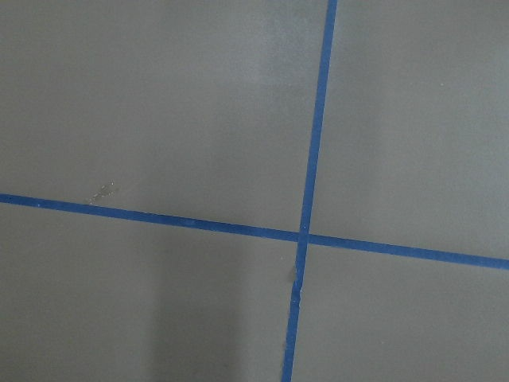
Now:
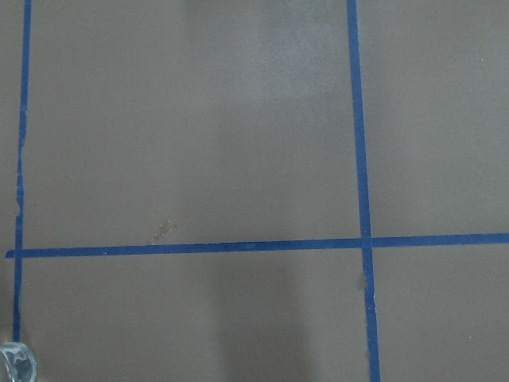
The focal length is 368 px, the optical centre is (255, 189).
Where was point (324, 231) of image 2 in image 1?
[265, 220]
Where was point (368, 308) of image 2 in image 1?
[293, 301]
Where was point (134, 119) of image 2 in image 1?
[94, 73]
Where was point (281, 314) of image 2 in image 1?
[208, 294]
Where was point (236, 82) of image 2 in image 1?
[206, 57]
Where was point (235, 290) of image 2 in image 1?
[166, 263]
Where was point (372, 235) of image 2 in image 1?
[310, 232]
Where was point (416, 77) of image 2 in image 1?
[379, 88]
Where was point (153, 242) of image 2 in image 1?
[91, 202]
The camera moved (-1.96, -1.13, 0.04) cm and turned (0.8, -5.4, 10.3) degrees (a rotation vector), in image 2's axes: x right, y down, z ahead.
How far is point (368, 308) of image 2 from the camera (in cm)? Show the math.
Match in image 1: (293, 301)
Lens distortion: small
Corrected for the turn = (293, 301) rotated by (-0.8, 5.4, -10.3) degrees = (349, 297)
Disparity in x = 349 − 368 = -19 px
Pixels from centre = 349 − 255 = 94 px
Depth = (focal length × move right − pixels from centre × move ahead) ÷ disparity = (368 × (-1.96) − 94 × 0.04) ÷ (-19) = (-721.28 − 3.76) ÷ (-19) = -725.04 ÷ (-19) = 38.2 cm
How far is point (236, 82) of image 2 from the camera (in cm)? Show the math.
Match in image 1: (206, 57)
Lens distortion: small
Corrected for the turn = (206, 57) rotated by (-0.8, 5.4, -10.3) degrees = (219, 72)
Disparity in x = 219 − 236 = -17 px
Pixels from centre = 219 − 255 = -36 px
Depth = (focal length × move right − pixels from centre × move ahead) ÷ disparity = (368 × (-1.96) − (-36) × 0.04) ÷ (-17) = (-721.28 − (-1.44)) ÷ (-17) = -719.84 ÷ (-17) = 42.3 cm
